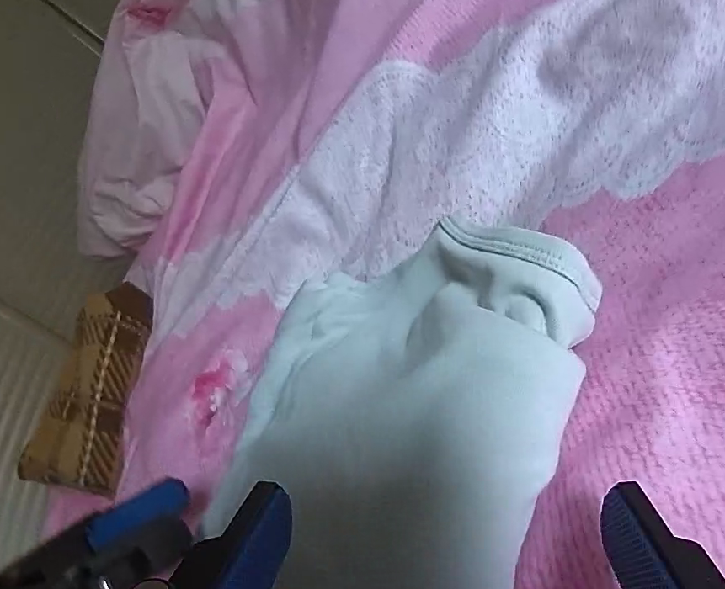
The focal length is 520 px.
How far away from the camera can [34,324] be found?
1229mm

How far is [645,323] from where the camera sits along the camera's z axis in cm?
13.6

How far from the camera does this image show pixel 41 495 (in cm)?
113.0

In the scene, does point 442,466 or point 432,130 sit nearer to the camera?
point 442,466

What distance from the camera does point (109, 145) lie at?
659mm

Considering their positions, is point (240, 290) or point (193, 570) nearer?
point (193, 570)

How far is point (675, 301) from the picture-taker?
13.1cm

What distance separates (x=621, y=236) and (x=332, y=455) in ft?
0.40

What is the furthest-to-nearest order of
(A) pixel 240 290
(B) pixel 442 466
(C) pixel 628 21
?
(A) pixel 240 290 → (C) pixel 628 21 → (B) pixel 442 466

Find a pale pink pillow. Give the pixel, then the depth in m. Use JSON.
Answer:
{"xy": [143, 130], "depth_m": 0.639}

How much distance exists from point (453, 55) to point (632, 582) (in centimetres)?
26.7

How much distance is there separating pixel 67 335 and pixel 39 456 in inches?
34.40

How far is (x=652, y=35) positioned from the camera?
0.551 feet

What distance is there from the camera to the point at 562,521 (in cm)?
12.5

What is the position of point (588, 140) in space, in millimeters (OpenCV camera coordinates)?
(91, -66, 195)

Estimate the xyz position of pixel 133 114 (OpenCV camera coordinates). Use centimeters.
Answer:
(-31.7, -24.8, 63.2)

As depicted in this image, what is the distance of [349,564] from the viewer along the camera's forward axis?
0.14 meters

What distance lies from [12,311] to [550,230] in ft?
4.75
